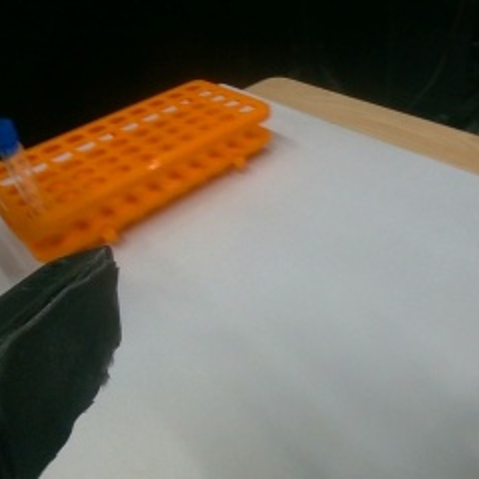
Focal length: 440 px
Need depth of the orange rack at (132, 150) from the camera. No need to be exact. Around 15 inches.
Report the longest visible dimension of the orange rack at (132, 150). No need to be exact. Around 9 inches.
